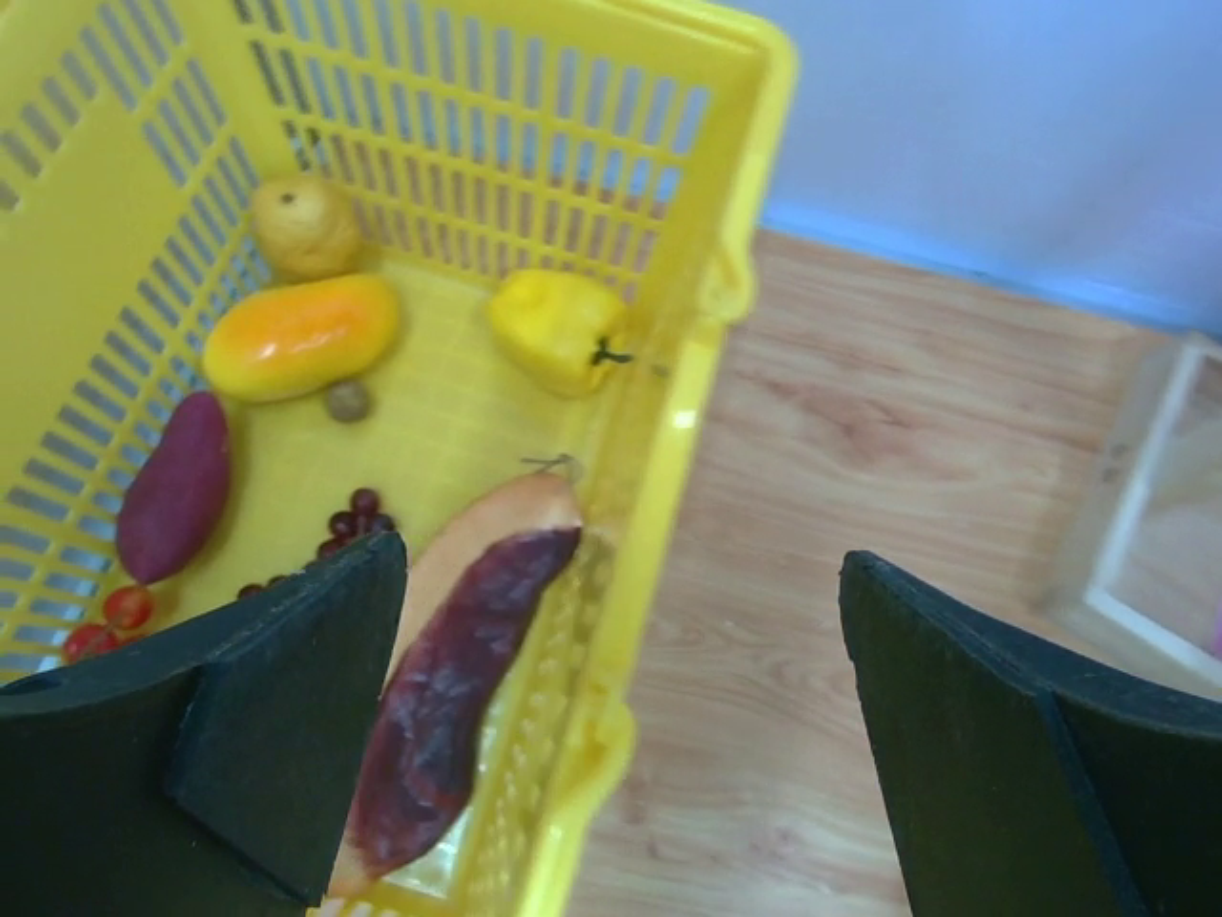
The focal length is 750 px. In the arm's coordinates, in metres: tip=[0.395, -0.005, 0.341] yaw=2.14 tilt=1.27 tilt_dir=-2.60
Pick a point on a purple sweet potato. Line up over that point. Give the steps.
Purple sweet potato: at (176, 497)
Spot straight below the gripper: (591, 634)
Error right in the image ≈ -0.224 m
Error up in the image ≈ 0.095 m
Image right, in the arm's axes = (cos(yaw), sin(yaw)) = (cos(2.14), sin(2.14)) = (-0.539, 0.842)
Image up, in the arm's axes = (-sin(yaw), cos(yaw)) = (-0.842, -0.539)
Move = error right × image right + error up × image up = -0.224 × (-0.539, 0.842) + 0.095 × (-0.842, -0.539) = (0.041, -0.240) m
Target = tip + move = (0.395, -0.005) + (0.041, -0.240) = (0.436, -0.245) m
Distance to move = √(0.041² + (-0.240)²) = 0.243 m
Lined up before the move (within 0.02 m)? 0.243 ≥ 0.02, so no
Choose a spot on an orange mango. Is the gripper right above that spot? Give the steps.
Orange mango: at (298, 339)
Spot straight below the gripper: (591, 634)
Error right in the image ≈ -0.175 m
Error up in the image ≈ 0.198 m
Image right, in the arm's axes = (cos(yaw), sin(yaw)) = (cos(2.14), sin(2.14)) = (-0.539, 0.842)
Image up, in the arm's axes = (-sin(yaw), cos(yaw)) = (-0.842, -0.539)
Move = error right × image right + error up × image up = -0.175 × (-0.539, 0.842) + 0.198 × (-0.842, -0.539) = (-0.072, -0.254) m
Target = tip + move = (0.395, -0.005) + (-0.072, -0.254) = (0.323, -0.259) m
Distance to move = √((-0.072)² + (-0.254)²) = 0.264 m
Lined up (within 0.02 m)? 0.264 ≥ 0.02, so no
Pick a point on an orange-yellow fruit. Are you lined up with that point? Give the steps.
Orange-yellow fruit: at (308, 230)
Spot straight below the gripper: (591, 634)
Error right in the image ≈ -0.173 m
Error up in the image ≈ 0.257 m
Image right, in the arm's axes = (cos(yaw), sin(yaw)) = (cos(2.14), sin(2.14)) = (-0.539, 0.842)
Image up, in the arm's axes = (-sin(yaw), cos(yaw)) = (-0.842, -0.539)
Move = error right × image right + error up × image up = -0.173 × (-0.539, 0.842) + 0.257 × (-0.842, -0.539) = (-0.123, -0.284) m
Target = tip + move = (0.395, -0.005) + (-0.123, -0.284) = (0.272, -0.289) m
Distance to move = √((-0.123)² + (-0.284)²) = 0.309 m
Lined up (within 0.02 m)? 0.309 ≥ 0.02, so no
